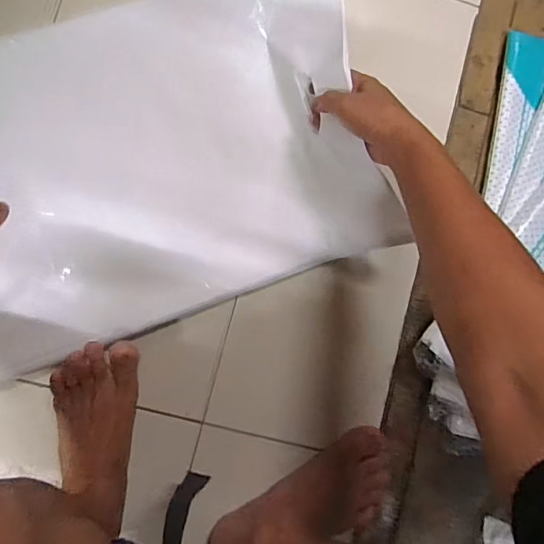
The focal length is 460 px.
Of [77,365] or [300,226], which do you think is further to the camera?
[300,226]

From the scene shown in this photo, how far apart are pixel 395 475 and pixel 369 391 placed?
94 millimetres

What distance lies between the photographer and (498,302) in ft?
1.084

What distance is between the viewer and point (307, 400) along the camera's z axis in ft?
1.965

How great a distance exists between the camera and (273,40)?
1.625 feet

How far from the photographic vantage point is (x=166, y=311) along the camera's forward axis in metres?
0.545

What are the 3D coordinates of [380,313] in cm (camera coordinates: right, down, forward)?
(12.8, 4.2, 59.6)

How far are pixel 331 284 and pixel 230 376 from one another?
160 millimetres

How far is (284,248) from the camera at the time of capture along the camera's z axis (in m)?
0.559

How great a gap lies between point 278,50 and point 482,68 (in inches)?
10.86

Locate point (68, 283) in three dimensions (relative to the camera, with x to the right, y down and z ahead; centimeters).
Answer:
(-22.8, 0.9, 51.0)

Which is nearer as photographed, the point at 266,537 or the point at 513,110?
the point at 266,537

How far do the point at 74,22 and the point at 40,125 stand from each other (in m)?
0.121

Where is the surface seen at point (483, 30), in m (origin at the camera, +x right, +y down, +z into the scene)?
(0.273, -0.317, 0.574)

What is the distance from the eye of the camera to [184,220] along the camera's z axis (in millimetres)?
547

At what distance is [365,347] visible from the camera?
601mm

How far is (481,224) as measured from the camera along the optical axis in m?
0.353

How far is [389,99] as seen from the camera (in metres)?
0.427

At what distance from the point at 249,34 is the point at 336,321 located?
358 millimetres

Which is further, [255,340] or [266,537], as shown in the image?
[255,340]

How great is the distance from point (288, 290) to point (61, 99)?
344mm
